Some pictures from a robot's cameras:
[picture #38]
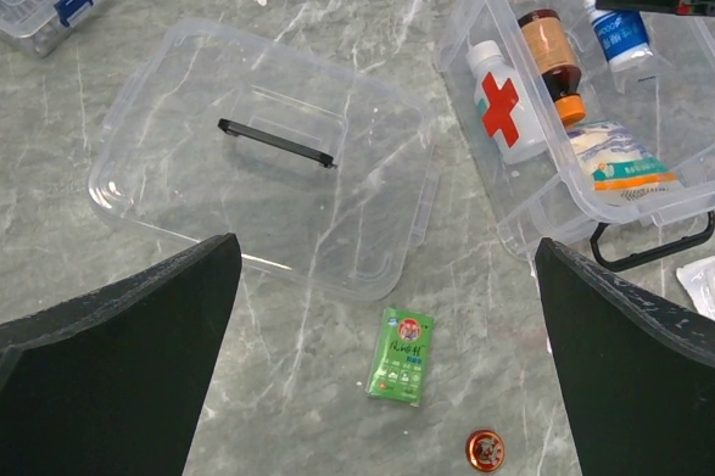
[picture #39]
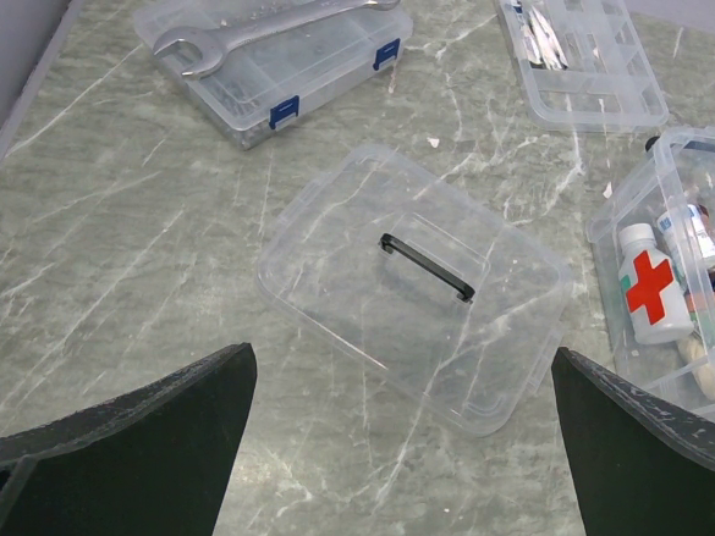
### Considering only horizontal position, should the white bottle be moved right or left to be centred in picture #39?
left

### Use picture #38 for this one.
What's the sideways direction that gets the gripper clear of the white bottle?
left

